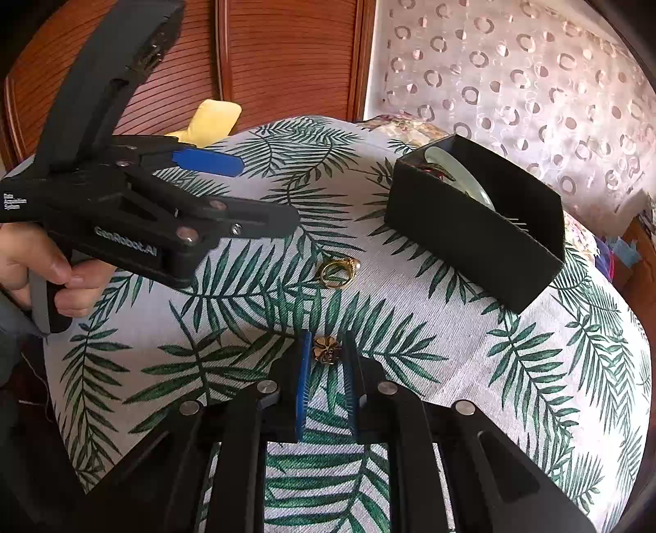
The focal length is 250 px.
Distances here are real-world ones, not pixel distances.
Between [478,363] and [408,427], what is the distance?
8.9 cm

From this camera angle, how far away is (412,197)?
0.157m

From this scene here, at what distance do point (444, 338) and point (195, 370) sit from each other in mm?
141

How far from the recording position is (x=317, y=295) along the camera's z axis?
0.150 m

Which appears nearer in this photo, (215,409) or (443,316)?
(215,409)

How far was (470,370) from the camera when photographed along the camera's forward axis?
0.120 m

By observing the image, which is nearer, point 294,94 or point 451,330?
point 451,330

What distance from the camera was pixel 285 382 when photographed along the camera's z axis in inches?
3.29

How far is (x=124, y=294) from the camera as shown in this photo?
142 millimetres

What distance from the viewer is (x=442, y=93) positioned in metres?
1.419

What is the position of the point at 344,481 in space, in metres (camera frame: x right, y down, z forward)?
(0.008, 0.093, 0.086)

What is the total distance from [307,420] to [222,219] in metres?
0.097

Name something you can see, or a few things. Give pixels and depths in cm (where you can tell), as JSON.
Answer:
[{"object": "pale green bangle", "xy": [463, 176]}, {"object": "yellow plush", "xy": [209, 119], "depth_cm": 44.3}, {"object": "black box", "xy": [479, 221], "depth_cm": 12.9}, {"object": "gold ring", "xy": [338, 270]}]

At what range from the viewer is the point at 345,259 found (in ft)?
0.546

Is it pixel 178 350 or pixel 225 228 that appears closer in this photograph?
pixel 225 228

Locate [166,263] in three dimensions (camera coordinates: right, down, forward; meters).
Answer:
(-0.053, -0.004, 0.071)

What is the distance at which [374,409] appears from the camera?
75mm

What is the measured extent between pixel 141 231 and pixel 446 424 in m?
0.116
